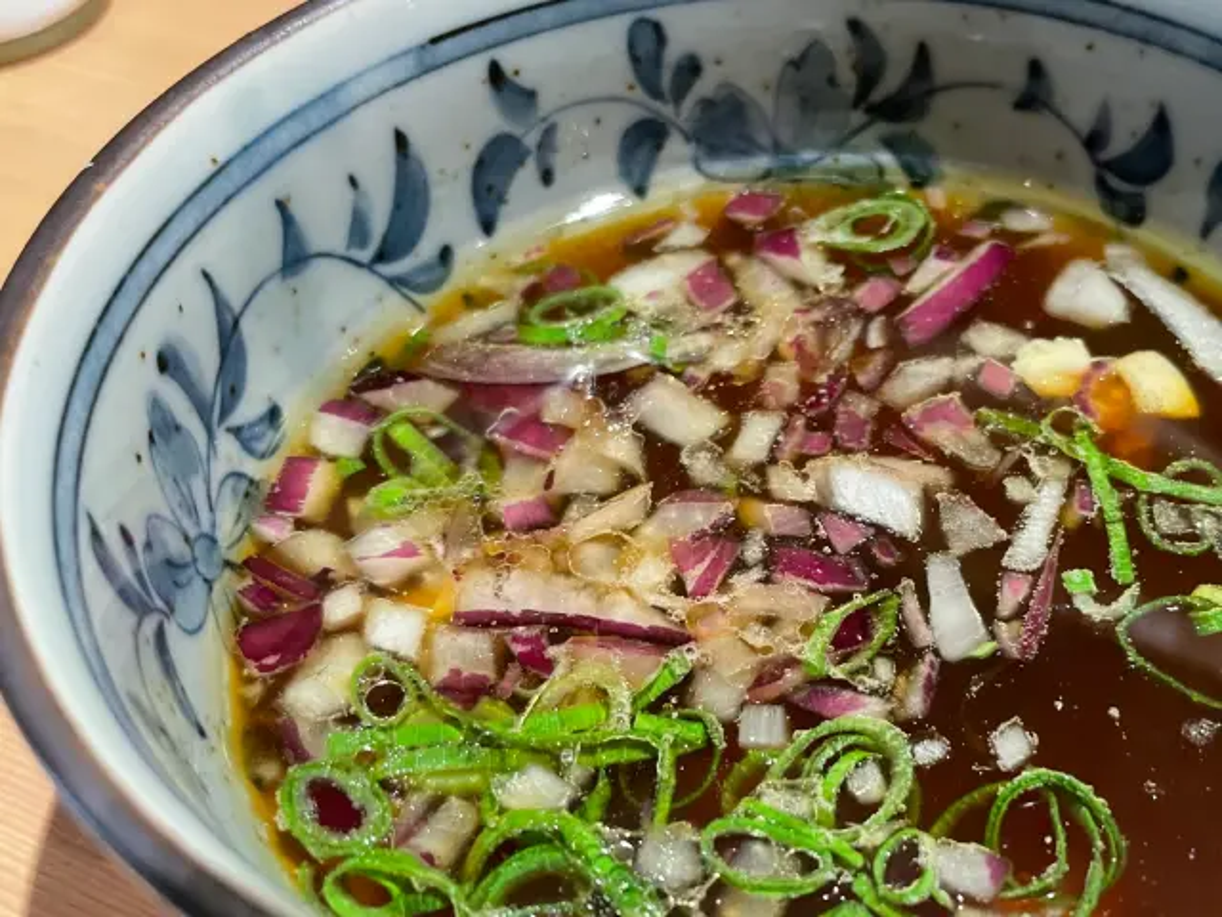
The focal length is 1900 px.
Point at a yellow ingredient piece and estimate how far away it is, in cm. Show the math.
Position in the image: (1158, 386)
Endpoints: (1121, 358), (1200, 415)
Apparent size = sqrt((1200 - 1121)**2 + (415 - 358)**2) = 97 px
Actual size ~ 1.1 cm
Depth = focal length * actual size / apparent size = 1900 * 1.1 / 97 = 21.5 cm
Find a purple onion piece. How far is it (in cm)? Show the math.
Position in the image: (953, 293)
Endpoints: (904, 339), (1007, 245)
Apparent size = sqrt((1007 - 904)**2 + (339 - 245)**2) = 139 px
Actual size ~ 1.7 cm
Depth = focal length * actual size / apparent size = 1900 * 1.7 / 139 = 23.2 cm
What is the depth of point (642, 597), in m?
0.204
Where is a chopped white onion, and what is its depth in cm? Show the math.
Position in the image: (953, 610)
Endpoints: (938, 554), (965, 658)
Apparent size = sqrt((965 - 938)**2 + (658 - 554)**2) = 107 px
Actual size ~ 1.1 cm
Depth = focal length * actual size / apparent size = 1900 * 1.1 / 107 = 19.5 cm
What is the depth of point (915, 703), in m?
0.196
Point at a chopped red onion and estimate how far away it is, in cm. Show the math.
Position in the image: (558, 606)
Endpoints: (459, 591), (686, 631)
Apparent size = sqrt((686 - 459)**2 + (631 - 591)**2) = 230 px
Actual size ~ 2.5 cm
Depth = focal length * actual size / apparent size = 1900 * 2.5 / 230 = 20.7 cm
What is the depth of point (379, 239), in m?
0.229
